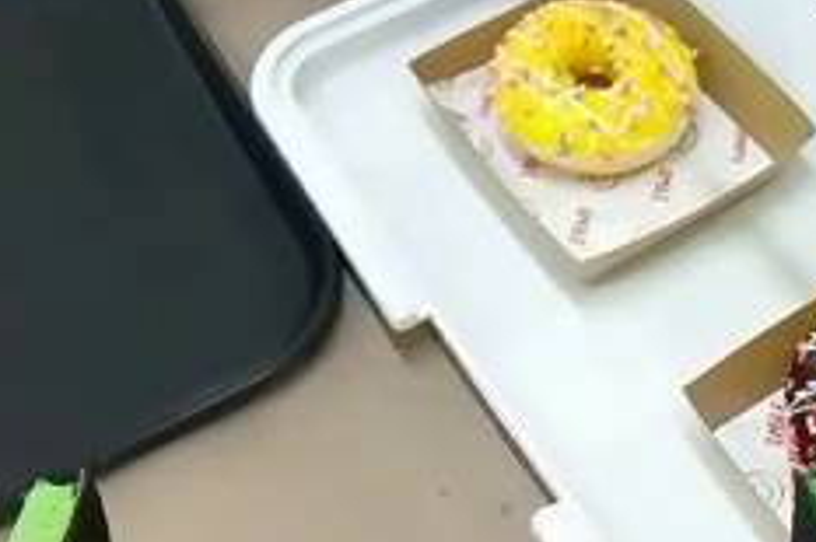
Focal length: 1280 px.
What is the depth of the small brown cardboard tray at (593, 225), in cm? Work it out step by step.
True size ≈ 12.9 cm
Edges: (486, 180), (730, 43)
Apparent size = √((730 − 486)² + (180 − 43)²) = 280 px
Depth = focal length × true size ÷ apparent size = 1280 × 12.9 ÷ 280 = 59.0 cm
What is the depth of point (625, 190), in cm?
55.0
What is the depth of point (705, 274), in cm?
52.2
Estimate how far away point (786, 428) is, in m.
0.468
